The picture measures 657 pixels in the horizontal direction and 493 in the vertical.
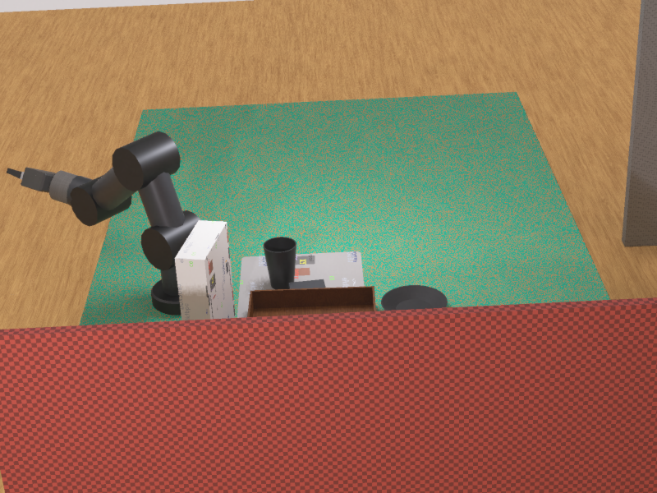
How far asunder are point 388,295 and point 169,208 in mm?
508

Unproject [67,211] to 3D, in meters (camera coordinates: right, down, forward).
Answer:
(-0.973, -0.130, 4.549)

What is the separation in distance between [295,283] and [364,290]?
0.166 m

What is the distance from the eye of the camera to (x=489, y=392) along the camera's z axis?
1956 millimetres

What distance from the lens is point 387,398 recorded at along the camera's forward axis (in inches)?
77.00

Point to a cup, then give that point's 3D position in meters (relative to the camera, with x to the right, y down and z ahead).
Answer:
[280,260], at (-0.106, 0.032, 2.690)

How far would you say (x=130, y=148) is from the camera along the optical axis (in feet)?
8.330

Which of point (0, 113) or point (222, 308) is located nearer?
point (222, 308)

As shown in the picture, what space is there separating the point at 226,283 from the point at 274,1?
177.41 inches

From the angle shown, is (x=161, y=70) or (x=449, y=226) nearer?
(x=449, y=226)

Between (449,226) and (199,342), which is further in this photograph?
(449,226)

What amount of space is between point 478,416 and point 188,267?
71.7 centimetres

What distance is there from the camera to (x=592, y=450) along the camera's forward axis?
2.016 m

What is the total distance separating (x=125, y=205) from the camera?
2.895 m

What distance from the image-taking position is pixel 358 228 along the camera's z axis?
299.1 centimetres

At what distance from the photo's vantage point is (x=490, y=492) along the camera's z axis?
6.730 feet

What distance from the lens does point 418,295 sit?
2674 mm

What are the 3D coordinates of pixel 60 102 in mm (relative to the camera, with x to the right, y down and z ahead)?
(-1223, -658, 5563)
